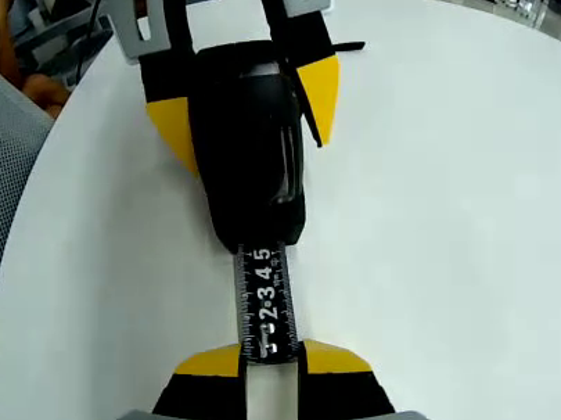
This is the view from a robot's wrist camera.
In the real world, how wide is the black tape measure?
0.023 meters

